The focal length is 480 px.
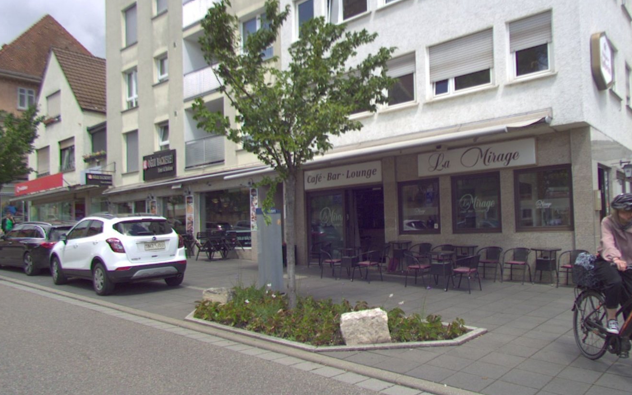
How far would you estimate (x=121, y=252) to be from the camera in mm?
9806

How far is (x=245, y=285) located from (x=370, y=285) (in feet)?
8.97

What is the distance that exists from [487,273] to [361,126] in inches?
204

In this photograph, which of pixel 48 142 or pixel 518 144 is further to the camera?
pixel 48 142

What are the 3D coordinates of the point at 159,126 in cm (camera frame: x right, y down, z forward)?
(-653, -285, 2076)

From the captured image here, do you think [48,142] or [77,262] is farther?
[48,142]

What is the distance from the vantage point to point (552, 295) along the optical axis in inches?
325

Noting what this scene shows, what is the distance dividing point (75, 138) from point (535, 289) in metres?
24.1

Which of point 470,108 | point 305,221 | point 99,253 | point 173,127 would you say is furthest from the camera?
point 173,127

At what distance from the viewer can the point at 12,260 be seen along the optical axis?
1446 centimetres

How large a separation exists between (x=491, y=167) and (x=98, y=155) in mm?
19507

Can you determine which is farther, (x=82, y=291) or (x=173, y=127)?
(x=173, y=127)

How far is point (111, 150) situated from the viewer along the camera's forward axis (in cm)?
2309

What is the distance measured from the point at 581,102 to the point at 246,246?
11.3 meters

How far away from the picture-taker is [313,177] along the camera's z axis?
48.0ft

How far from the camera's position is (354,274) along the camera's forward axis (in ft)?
38.1

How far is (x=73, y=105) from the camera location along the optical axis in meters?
26.1

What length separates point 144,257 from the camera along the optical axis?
10.1 metres

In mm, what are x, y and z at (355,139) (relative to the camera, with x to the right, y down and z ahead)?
(1090, -1514, 12925)

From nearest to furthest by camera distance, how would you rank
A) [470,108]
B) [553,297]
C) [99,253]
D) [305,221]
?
[553,297] → [99,253] → [470,108] → [305,221]

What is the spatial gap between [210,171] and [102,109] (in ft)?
37.8

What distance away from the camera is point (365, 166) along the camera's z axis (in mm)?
13290

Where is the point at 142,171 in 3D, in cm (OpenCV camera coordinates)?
(-736, -109, 2119)
